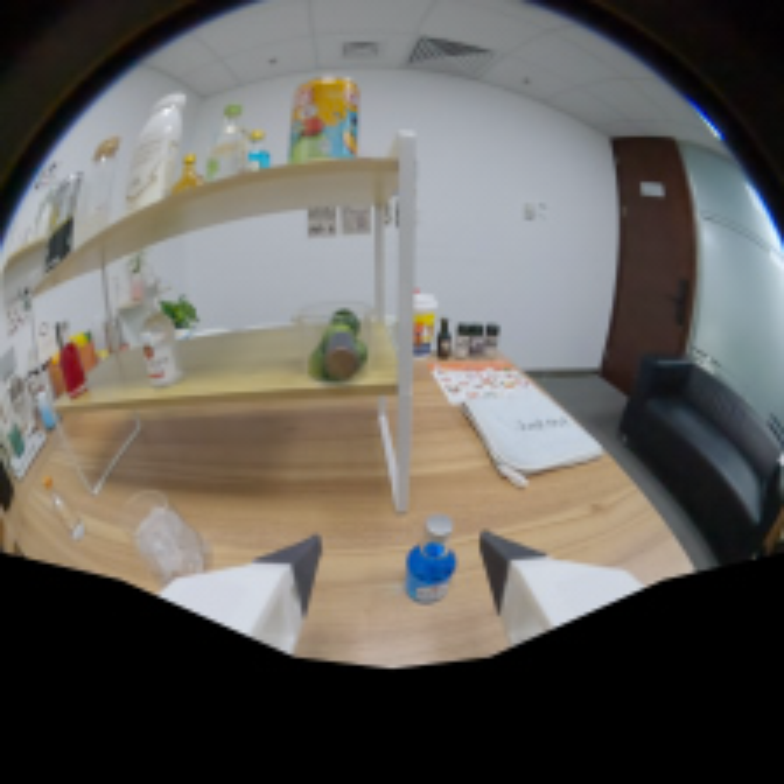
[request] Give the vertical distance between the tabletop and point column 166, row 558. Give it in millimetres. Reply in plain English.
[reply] Its height is 47 millimeters.
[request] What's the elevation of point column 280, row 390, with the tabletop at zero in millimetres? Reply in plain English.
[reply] Its height is 159 millimeters.
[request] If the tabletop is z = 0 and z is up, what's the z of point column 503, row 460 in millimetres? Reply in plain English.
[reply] Its height is 18 millimeters.
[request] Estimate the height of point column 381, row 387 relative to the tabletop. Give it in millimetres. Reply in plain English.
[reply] It's 157 millimeters up.
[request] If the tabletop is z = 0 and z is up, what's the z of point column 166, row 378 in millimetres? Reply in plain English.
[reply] It's 171 millimeters up.
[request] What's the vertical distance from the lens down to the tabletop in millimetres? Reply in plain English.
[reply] It's 267 millimeters up.
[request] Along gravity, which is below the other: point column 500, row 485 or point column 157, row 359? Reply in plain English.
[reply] Point column 500, row 485 is lower.
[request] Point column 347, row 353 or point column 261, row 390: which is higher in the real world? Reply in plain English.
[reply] Point column 347, row 353 is higher.
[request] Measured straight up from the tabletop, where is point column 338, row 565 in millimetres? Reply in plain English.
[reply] It's 0 millimeters up.
